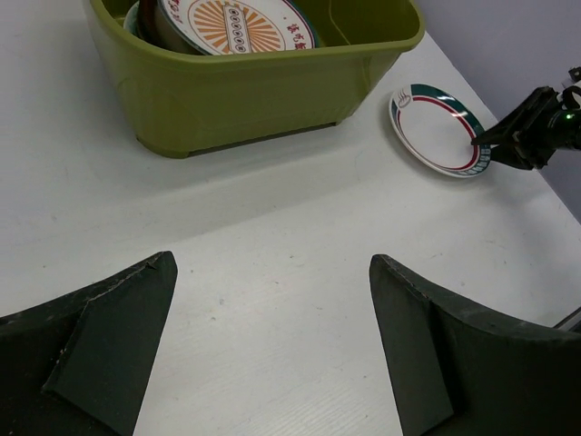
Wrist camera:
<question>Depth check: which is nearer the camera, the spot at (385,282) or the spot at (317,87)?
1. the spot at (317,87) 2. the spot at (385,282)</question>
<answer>2. the spot at (385,282)</answer>
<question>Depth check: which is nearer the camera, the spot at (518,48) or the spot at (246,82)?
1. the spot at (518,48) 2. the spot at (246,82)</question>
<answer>2. the spot at (246,82)</answer>
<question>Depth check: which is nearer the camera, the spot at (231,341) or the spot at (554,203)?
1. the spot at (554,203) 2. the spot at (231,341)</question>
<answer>2. the spot at (231,341)</answer>
